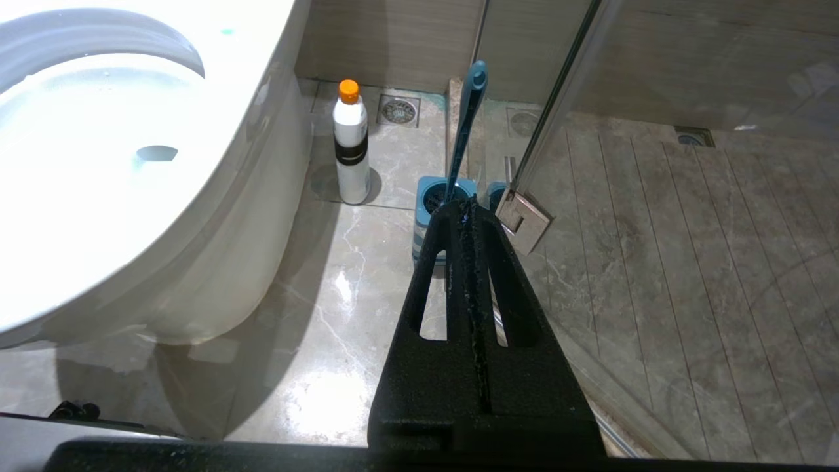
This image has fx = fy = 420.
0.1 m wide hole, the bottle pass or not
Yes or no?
Yes
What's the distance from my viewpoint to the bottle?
0.761 m
